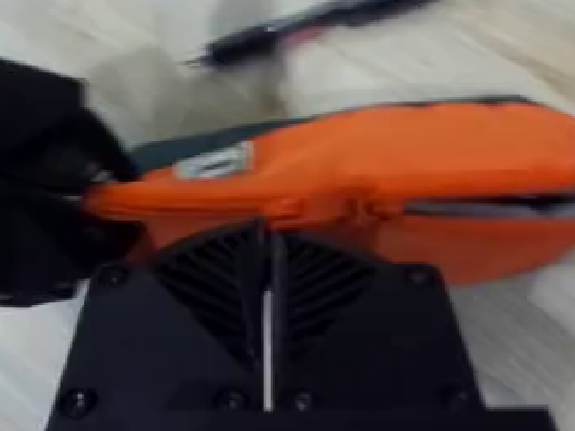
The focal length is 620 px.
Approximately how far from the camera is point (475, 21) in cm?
30.9

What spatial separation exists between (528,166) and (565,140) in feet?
0.089

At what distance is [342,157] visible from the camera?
237 millimetres

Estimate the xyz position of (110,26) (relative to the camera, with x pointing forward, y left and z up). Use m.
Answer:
(0.336, 0.098, 0.105)

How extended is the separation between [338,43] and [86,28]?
0.461 ft

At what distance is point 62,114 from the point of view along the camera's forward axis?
0.230 m

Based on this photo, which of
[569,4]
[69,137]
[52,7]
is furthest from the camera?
[52,7]

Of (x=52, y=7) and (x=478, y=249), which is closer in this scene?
(x=478, y=249)

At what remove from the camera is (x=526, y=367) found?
1.019 feet

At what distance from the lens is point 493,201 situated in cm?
22.9

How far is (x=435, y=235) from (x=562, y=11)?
14.8 cm

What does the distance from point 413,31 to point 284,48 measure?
0.218ft

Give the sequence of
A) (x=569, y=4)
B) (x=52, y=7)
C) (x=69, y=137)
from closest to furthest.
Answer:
(x=69, y=137)
(x=569, y=4)
(x=52, y=7)

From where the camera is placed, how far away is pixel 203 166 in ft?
0.906

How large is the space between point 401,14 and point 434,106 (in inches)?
2.70

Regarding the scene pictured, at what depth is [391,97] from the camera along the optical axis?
0.316m

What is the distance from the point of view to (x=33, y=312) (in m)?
0.346

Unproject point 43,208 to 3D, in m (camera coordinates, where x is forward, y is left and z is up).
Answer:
(0.222, 0.088, 0.002)

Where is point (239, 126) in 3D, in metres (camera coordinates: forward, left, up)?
(0.313, 0.024, 0.045)

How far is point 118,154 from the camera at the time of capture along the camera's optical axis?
257 mm

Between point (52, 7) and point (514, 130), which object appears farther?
point (52, 7)

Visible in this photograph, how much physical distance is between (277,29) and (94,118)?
4.49 inches

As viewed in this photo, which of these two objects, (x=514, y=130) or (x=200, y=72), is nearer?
(x=514, y=130)
